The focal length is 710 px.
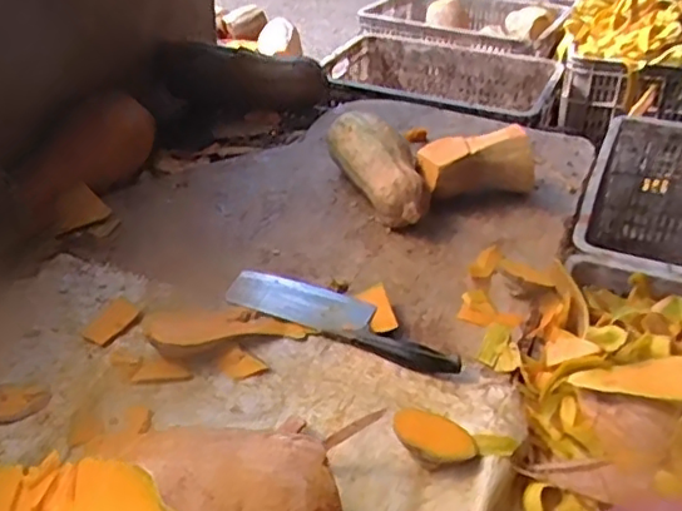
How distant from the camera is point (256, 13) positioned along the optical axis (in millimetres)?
2598

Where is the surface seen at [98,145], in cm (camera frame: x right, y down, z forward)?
(-36.7, -16.6, 107.2)

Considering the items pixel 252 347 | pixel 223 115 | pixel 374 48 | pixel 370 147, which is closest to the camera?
pixel 252 347

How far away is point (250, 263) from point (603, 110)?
3.863 ft

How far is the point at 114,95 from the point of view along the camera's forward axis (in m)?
1.105

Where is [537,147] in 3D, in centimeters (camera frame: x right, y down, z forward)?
(33.0, -18.2, 118.6)

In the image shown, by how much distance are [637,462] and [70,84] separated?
91.5cm

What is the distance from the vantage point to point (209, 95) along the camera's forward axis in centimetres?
137.3

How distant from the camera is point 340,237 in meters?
0.948

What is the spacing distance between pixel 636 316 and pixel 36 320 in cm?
68.0

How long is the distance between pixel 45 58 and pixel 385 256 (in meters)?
0.569

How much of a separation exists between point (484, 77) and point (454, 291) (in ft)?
3.482

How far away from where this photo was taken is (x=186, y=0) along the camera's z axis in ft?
4.640

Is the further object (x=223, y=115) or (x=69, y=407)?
(x=223, y=115)

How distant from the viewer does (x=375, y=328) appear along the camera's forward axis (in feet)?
2.532

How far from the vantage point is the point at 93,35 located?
1126mm

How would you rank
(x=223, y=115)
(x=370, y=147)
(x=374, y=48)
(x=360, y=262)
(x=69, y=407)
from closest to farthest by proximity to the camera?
(x=69, y=407), (x=360, y=262), (x=370, y=147), (x=223, y=115), (x=374, y=48)

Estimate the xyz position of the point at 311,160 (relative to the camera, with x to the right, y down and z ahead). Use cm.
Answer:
(-4.8, -15.5, 116.0)

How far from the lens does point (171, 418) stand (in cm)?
65.7

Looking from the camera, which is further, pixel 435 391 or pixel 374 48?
pixel 374 48

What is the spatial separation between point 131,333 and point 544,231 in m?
0.579

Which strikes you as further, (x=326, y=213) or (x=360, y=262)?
(x=326, y=213)

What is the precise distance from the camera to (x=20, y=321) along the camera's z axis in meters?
0.772
